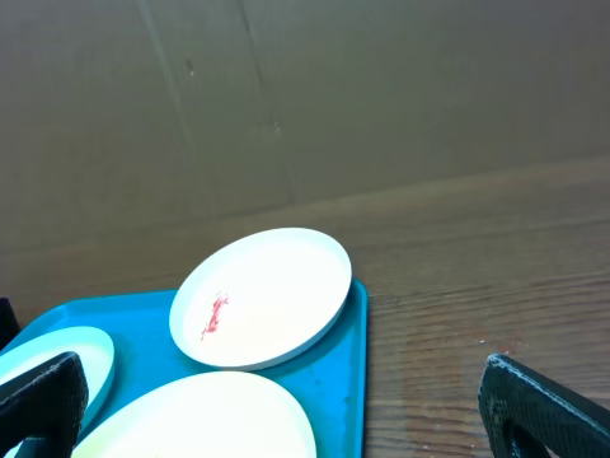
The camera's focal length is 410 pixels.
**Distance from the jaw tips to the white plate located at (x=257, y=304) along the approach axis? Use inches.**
Roughly 11 inches ahead of the tips.

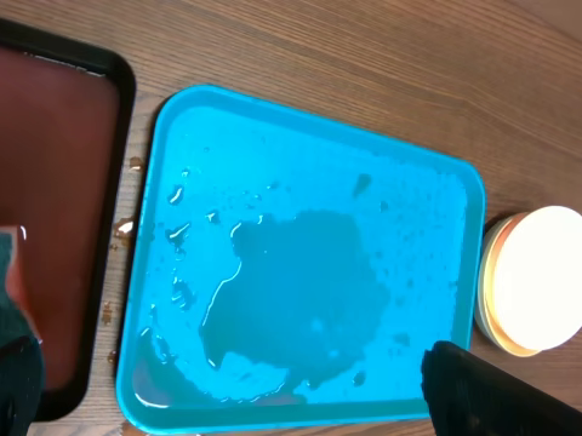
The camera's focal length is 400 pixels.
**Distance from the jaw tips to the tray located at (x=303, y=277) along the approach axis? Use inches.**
Roughly 10 inches ahead of the tips.

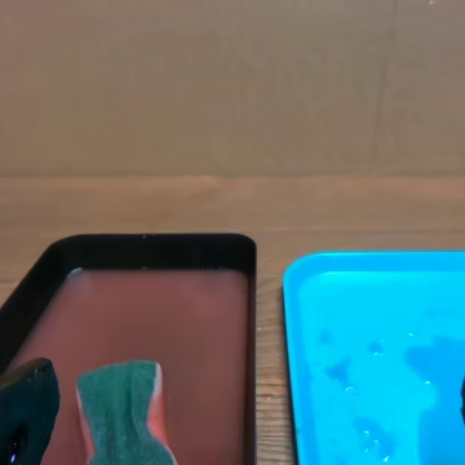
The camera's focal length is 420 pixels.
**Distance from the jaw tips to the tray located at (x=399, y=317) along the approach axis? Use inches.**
Roughly 8 inches ahead of the tips.

